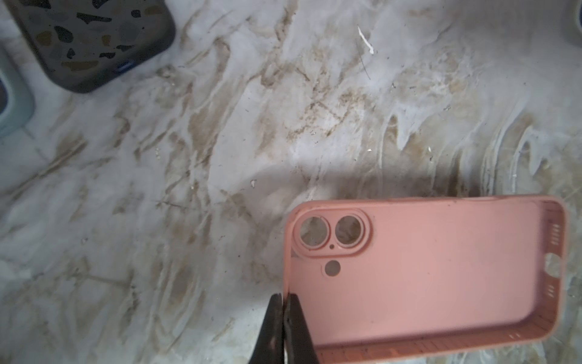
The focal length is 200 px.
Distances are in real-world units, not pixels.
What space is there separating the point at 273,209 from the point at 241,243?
28 millimetres

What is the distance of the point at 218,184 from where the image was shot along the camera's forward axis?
126 mm

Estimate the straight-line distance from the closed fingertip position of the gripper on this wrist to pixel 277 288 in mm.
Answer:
35

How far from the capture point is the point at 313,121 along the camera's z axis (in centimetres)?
12.9

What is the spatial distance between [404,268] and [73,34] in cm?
22.0

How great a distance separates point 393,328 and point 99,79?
214 millimetres

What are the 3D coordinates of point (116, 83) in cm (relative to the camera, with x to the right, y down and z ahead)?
(-10.1, -6.0, 12.1)

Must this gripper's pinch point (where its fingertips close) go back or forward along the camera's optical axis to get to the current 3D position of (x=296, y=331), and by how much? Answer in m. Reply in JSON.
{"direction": "back", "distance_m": 0.024}

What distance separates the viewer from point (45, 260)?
0.120 m

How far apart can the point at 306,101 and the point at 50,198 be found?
16.1cm

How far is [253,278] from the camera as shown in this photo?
127mm

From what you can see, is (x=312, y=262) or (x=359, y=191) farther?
(x=359, y=191)

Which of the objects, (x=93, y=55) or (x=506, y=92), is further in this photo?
(x=506, y=92)

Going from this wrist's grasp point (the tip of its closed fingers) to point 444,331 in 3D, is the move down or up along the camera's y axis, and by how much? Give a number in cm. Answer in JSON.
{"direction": "down", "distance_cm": 2.8}

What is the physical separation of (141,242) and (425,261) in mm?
168

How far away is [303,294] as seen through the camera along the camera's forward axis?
0.356ft

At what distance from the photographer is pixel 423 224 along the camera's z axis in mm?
117

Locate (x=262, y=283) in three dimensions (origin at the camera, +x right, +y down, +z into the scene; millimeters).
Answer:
(-16, 53, 127)

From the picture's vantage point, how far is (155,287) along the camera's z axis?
123mm

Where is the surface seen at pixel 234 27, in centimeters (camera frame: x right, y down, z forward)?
(-3.2, -9.4, 12.6)

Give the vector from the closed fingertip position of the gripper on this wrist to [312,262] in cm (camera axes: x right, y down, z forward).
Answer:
(1.4, -1.6, 1.5)

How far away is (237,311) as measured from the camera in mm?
127

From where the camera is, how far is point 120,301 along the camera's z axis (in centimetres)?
12.2

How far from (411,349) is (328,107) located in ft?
0.461
